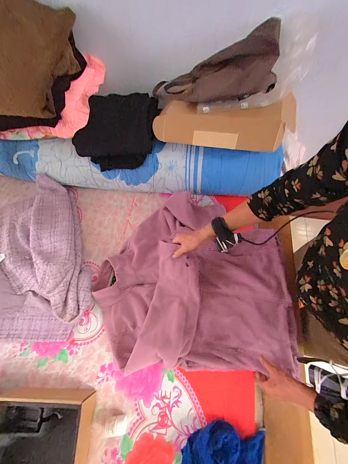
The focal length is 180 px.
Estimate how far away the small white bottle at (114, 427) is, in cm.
50.2
